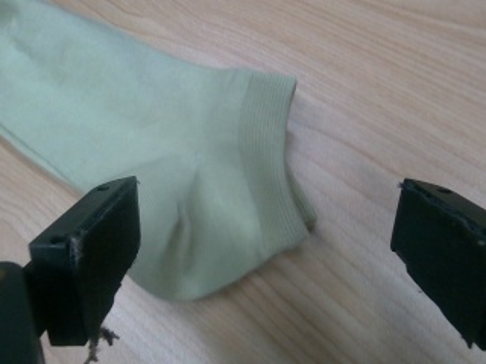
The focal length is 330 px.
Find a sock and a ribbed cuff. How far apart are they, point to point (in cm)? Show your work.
Sock: at (111, 111), depth: about 14.3 cm
Ribbed cuff: at (271, 87), depth: about 12.4 cm
Difference in the image plane: about 6.7 cm
Depth difference = 14.3 - 12.4 = 1.9 cm
Distance = sqrt(difference in the image plane^2 + depth difference^2) = sqrt(6.7^2 + 1.9^2) = 7.0 cm
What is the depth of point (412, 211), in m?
0.09
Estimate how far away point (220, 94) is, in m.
0.12
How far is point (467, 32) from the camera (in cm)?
15.6
